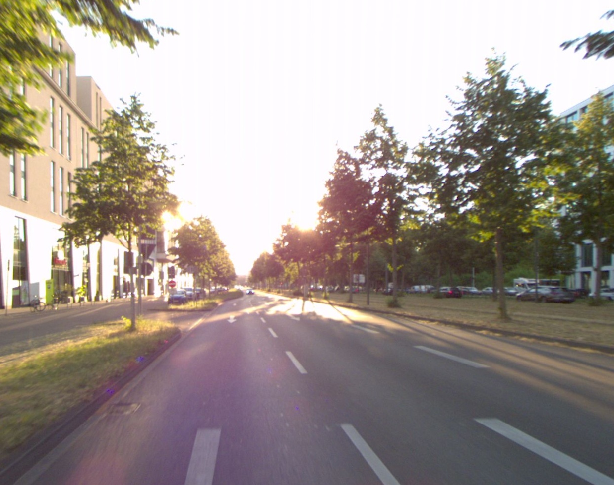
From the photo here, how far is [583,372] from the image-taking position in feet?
28.0

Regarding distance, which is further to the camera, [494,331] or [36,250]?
[36,250]

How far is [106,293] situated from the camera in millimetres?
51657

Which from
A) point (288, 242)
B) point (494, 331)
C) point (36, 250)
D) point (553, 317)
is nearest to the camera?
point (494, 331)

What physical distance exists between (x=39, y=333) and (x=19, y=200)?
65.0 feet

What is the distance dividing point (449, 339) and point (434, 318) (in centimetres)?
513

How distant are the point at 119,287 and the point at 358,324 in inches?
1891

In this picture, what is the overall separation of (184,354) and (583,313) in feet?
66.3

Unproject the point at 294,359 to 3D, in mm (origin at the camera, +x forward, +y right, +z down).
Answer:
(9981, -347, 2635)

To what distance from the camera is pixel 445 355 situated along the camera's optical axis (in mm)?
10393

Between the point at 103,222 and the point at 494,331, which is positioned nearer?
the point at 103,222

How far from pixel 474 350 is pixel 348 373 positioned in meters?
4.09

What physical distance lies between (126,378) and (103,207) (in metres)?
6.10

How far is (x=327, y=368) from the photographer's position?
8824mm

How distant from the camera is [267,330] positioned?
16.7m

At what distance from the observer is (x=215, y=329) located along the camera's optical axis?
1709cm

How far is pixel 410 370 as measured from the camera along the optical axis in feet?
29.0

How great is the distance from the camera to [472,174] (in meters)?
15.8

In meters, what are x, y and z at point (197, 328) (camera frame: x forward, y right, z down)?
(17.82, -4.56, 3.53)

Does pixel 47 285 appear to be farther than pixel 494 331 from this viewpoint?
Yes

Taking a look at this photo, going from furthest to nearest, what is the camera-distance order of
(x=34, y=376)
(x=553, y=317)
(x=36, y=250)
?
(x=36, y=250)
(x=553, y=317)
(x=34, y=376)

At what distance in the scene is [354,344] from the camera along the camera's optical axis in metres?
12.4

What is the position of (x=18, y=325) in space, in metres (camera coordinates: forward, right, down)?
(18.90, -13.55, 3.79)
